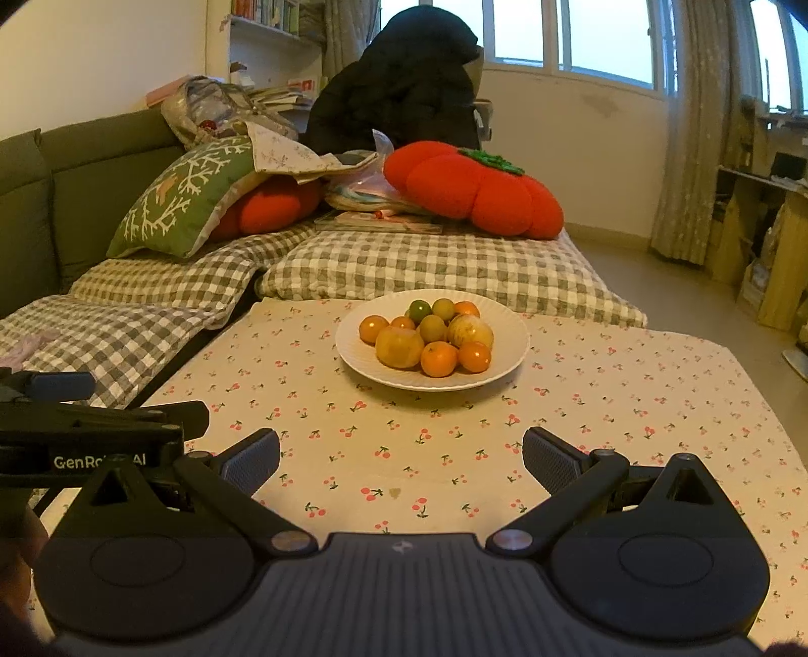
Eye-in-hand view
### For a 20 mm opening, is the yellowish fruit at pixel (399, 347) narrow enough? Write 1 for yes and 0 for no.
0

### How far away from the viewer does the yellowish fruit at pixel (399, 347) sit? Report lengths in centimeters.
Estimated at 37.5 cm.

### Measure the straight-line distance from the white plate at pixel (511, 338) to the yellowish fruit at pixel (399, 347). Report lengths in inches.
approx 5.1 in

